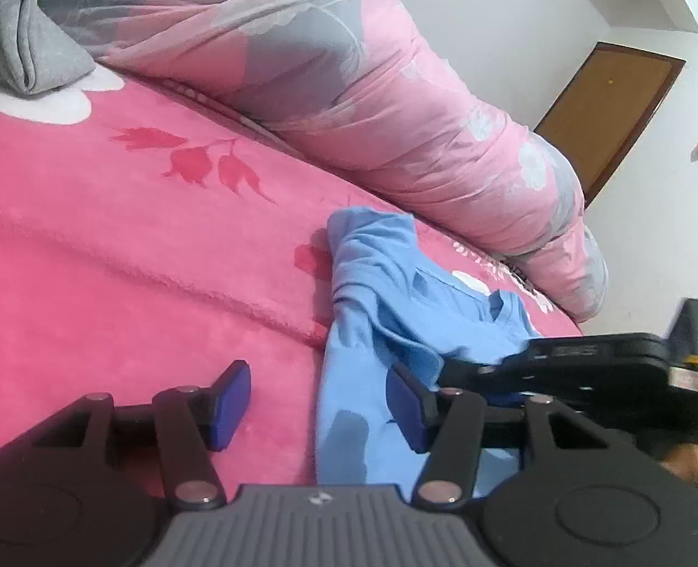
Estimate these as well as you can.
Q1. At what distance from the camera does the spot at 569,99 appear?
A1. 89.7 in.

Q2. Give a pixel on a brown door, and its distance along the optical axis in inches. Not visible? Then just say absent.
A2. 608,114, 76.5 in

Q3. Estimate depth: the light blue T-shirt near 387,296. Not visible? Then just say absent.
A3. 9.2 in.

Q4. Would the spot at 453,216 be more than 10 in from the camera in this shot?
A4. Yes.

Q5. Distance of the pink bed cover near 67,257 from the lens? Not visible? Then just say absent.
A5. 5.6 in.

